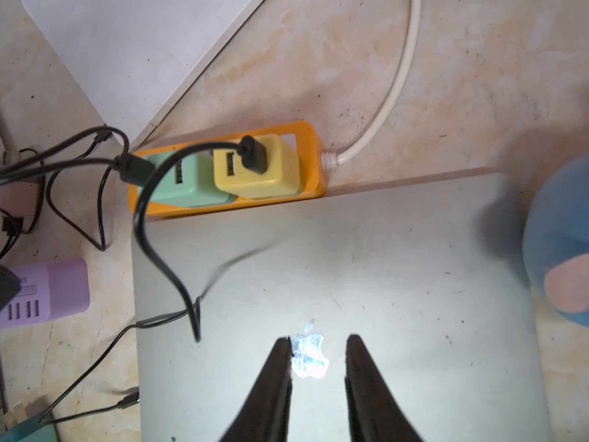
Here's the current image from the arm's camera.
Q1. Work out how the tool tip must move in its own frame to touch the yellow charger.
A1. 0.020m to the left, 0.049m up and 0.064m forward.

Q2. What is the lateral distance, with direction, from the gripper tips to the silver laptop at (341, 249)?
A2. Close to 0.018m to the right.

Q3. I need the approach-axis distance from the fingertips to the silver laptop.
A3. Still 0.091m.

Q4. Operator check: the purple charging hub left or right of TCP?
A4. I'm going with left.

Q5. How far is the purple charging hub beyond where the jaws currently end, along the gripper axis?
A5. Still 0.101m.

